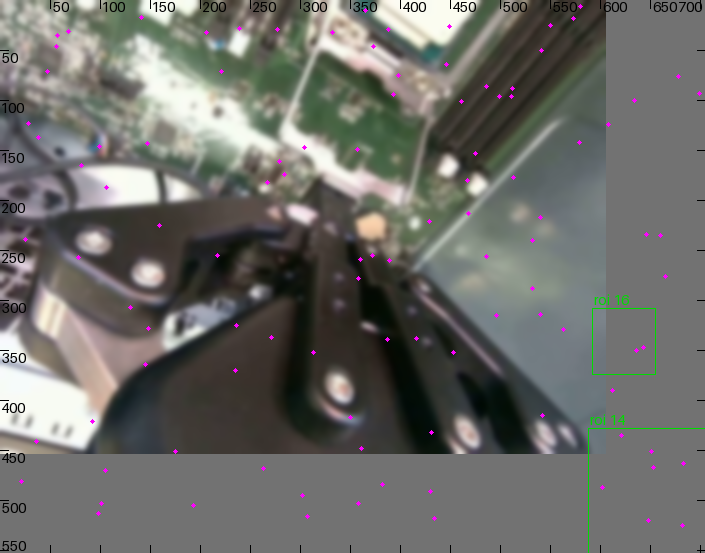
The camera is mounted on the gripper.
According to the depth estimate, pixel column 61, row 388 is 0.173 meters from the camera.
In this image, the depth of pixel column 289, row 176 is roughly 0.206 meters.
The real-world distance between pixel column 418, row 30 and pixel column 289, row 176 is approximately 0.093 meters.
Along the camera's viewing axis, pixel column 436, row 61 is 0.169 meters out.
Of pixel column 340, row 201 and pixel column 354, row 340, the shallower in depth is pixel column 354, row 340.
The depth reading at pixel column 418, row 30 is 0.161 meters.
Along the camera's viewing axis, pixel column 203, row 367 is 0.061 meters out.
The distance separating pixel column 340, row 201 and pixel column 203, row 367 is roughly 0.105 meters.
